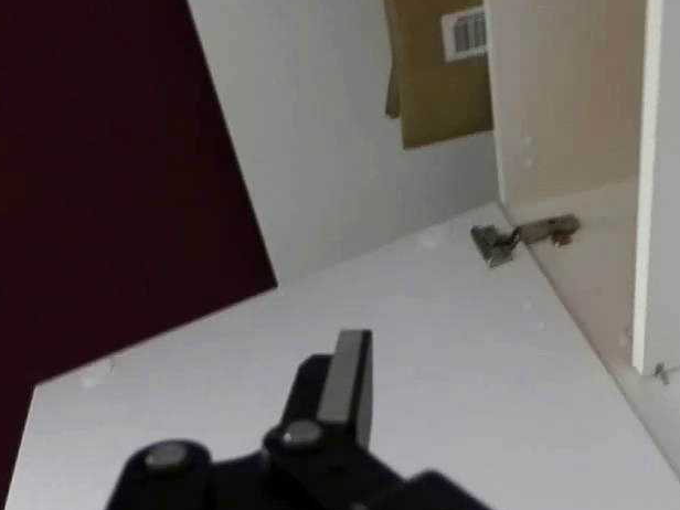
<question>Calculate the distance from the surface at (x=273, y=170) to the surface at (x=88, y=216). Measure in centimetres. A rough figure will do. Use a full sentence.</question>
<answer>Measured point to point, the surface at (x=273, y=170) and the surface at (x=88, y=216) are 36 centimetres apart.</answer>
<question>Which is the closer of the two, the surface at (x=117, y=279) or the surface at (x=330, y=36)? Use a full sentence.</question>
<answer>Of the surface at (x=330, y=36) and the surface at (x=117, y=279), the one nearer the lens is the surface at (x=330, y=36).</answer>
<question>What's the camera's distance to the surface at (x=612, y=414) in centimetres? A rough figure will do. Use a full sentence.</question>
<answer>Along the camera's viewing axis, the surface at (x=612, y=414) is 62 centimetres out.</answer>
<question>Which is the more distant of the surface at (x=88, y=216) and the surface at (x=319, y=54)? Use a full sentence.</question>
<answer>Between the surface at (x=319, y=54) and the surface at (x=88, y=216), the one that lies farther from the camera is the surface at (x=88, y=216).</answer>
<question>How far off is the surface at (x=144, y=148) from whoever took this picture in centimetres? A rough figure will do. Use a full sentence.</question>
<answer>The range from the camera to the surface at (x=144, y=148) is 135 centimetres.</answer>
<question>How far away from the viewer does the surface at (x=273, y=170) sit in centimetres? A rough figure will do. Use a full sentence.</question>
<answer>The surface at (x=273, y=170) appears at a camera distance of 132 centimetres.</answer>
